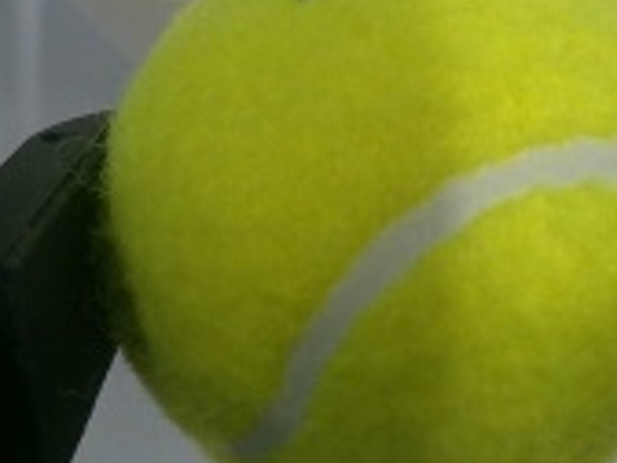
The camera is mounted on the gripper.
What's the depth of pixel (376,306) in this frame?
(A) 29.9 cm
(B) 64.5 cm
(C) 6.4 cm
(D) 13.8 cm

(C) 6.4 cm

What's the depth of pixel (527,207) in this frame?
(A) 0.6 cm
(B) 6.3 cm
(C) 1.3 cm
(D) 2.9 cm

(B) 6.3 cm

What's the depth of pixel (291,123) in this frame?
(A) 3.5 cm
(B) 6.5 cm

(B) 6.5 cm

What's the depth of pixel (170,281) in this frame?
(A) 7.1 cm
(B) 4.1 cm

(A) 7.1 cm

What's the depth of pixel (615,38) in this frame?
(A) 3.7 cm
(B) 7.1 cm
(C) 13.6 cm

(B) 7.1 cm

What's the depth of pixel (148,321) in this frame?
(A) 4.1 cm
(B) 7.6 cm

(B) 7.6 cm

